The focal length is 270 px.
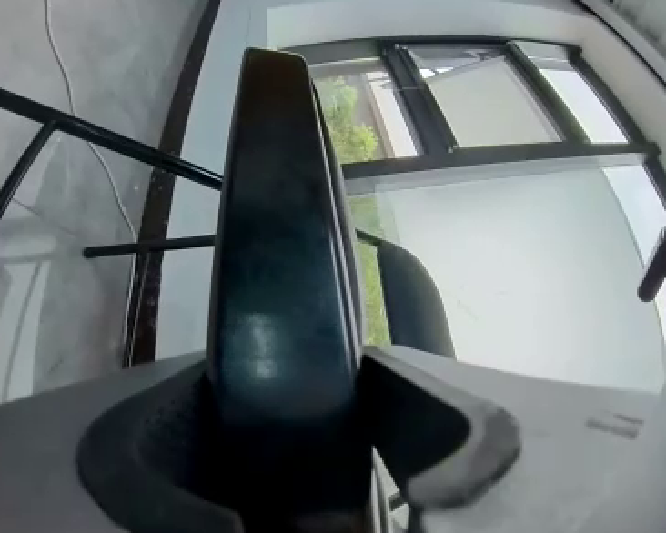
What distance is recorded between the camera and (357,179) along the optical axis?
0.962m

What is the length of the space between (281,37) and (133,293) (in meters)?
1.438

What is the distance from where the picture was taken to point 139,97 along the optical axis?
595 mm

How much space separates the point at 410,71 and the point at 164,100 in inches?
46.11

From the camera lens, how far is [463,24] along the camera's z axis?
1154 millimetres

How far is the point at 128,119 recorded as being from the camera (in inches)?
22.08

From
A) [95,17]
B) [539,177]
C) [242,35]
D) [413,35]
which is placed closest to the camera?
[95,17]

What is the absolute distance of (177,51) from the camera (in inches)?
30.80

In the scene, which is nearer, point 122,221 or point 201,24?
point 122,221

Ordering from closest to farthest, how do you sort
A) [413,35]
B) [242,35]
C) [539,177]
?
[242,35] → [539,177] → [413,35]

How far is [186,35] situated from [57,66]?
33.12 inches

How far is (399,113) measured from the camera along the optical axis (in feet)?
4.174

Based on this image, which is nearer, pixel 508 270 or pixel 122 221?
pixel 122 221

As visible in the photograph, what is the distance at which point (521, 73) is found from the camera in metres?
1.236

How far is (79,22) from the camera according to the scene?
310 mm

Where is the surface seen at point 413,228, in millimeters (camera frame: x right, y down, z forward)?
(306, -137, 1026)

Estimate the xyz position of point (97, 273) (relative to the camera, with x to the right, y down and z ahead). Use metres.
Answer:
(-0.519, 0.040, 0.492)

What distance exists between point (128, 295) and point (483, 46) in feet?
6.936

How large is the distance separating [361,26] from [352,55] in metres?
0.177

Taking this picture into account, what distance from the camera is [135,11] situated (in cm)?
49.4

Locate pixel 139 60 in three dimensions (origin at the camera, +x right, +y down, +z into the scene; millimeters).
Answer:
(-594, -618, 567)

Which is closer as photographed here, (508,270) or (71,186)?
(71,186)

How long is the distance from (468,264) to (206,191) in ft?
2.997
